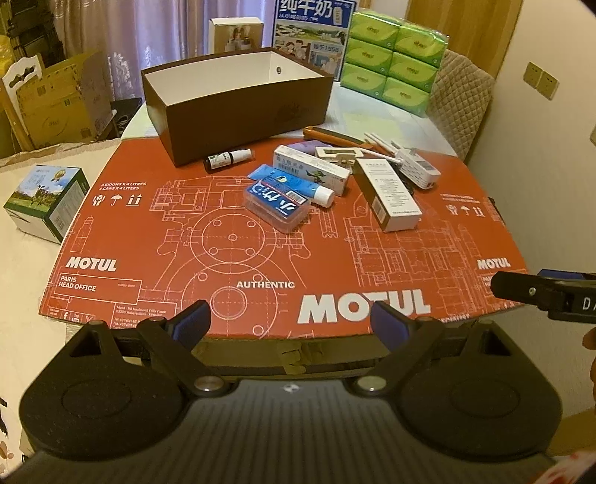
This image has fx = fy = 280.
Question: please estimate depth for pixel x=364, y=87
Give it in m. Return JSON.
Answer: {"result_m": 0.713}

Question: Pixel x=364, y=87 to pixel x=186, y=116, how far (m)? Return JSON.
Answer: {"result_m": 0.561}

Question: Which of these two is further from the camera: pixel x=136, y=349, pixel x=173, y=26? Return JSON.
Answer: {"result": "pixel x=173, y=26"}

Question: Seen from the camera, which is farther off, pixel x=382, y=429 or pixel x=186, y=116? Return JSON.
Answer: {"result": "pixel x=186, y=116"}

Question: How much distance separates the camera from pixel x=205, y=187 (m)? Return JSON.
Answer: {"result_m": 0.420}

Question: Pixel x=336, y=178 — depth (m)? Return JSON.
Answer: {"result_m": 0.417}

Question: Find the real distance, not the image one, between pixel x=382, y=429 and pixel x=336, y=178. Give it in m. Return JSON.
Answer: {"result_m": 0.398}

